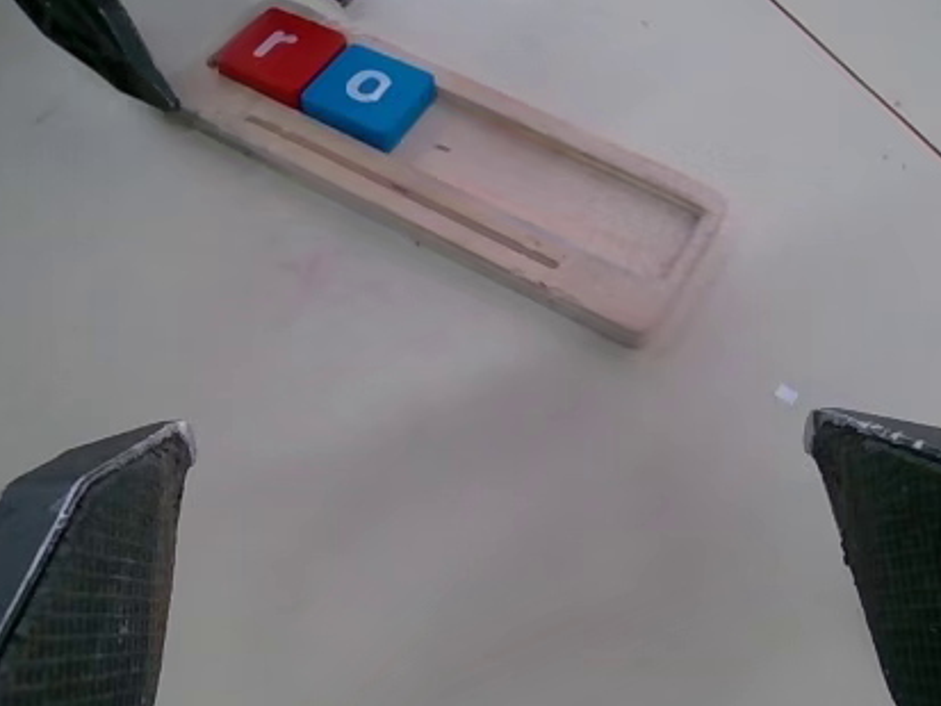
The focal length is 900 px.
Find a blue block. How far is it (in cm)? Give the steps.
Pixel: (370, 92)
Endpoints: (324, 73), (418, 118)
Size in pixels = √((418 − 324)² + (118 − 73)²) = 104 px
True size ≈ 3.3 cm
Depth = focal length × true size ÷ size in pixels = 900 × 3.3 ÷ 104 = 28.6 cm
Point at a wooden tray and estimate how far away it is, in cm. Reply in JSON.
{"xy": [536, 203], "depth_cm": 25.7}
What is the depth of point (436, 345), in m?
0.234
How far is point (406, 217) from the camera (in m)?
0.255
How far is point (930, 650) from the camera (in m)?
0.078
